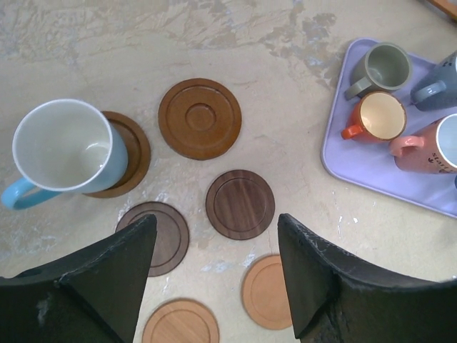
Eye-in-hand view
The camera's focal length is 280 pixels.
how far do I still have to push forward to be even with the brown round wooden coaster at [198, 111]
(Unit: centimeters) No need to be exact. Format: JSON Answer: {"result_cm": 23}
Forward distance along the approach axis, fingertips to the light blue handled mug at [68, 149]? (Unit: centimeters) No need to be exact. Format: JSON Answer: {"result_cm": 15}
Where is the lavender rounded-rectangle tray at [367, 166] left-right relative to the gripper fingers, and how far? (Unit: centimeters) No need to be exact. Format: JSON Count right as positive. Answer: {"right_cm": 20}
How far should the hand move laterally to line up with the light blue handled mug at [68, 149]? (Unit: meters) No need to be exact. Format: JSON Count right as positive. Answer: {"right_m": -0.17}
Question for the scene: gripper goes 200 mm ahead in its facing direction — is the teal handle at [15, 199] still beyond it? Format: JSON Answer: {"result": false}
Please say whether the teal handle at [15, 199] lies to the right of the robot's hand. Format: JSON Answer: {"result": false}
